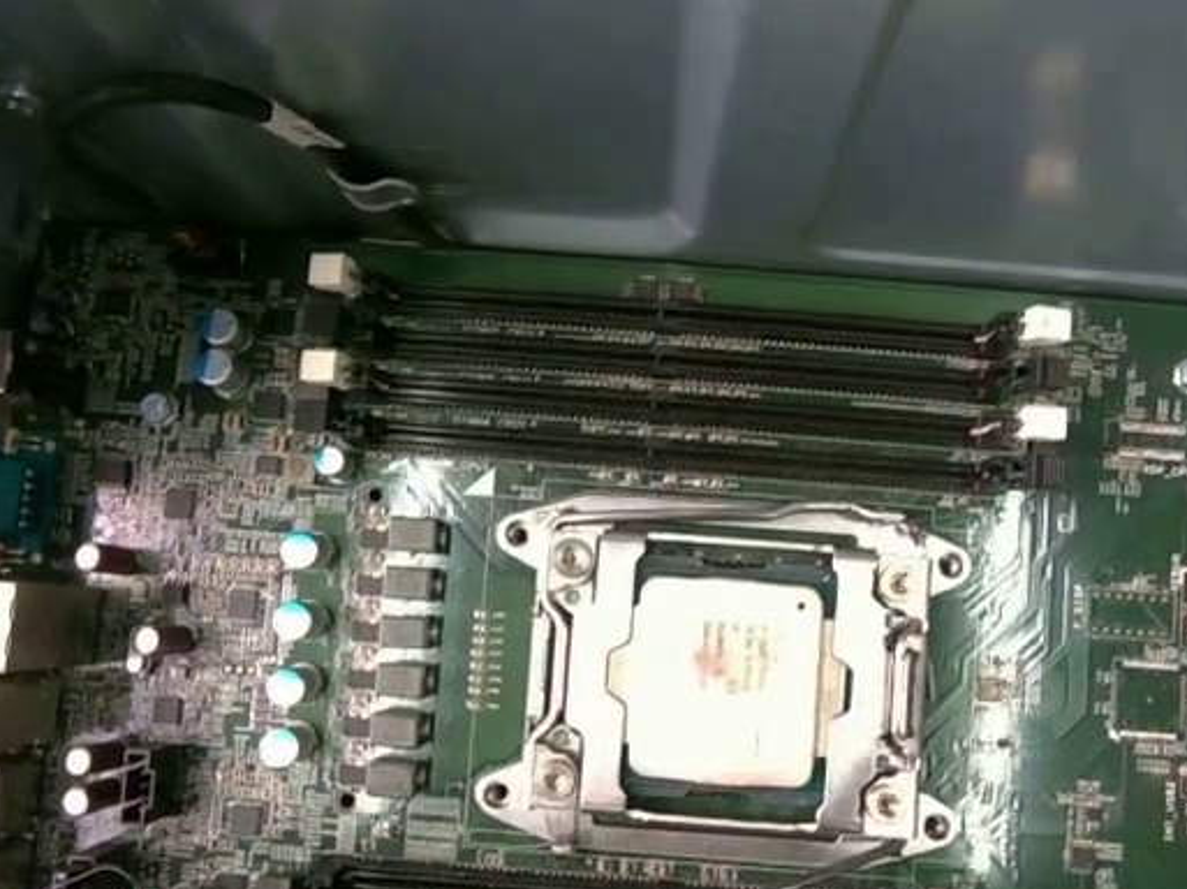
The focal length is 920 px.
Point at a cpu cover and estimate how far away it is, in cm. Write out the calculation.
Location: (568, 677)
Edge pixels: (531, 673), (922, 691)
Size in the image = √((922 − 531)² + (691 − 673)²) = 391 px
Physical size ≈ 8.2 cm
Depth = focal length × physical size / size in the image = 920 × 8.2 / 391 = 19.3 cm
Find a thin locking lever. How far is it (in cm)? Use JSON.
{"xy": [868, 864], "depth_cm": 19.4}
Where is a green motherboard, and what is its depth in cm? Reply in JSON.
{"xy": [1111, 746], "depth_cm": 19.7}
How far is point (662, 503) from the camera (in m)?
0.199
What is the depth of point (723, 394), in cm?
20.1
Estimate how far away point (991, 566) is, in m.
0.200
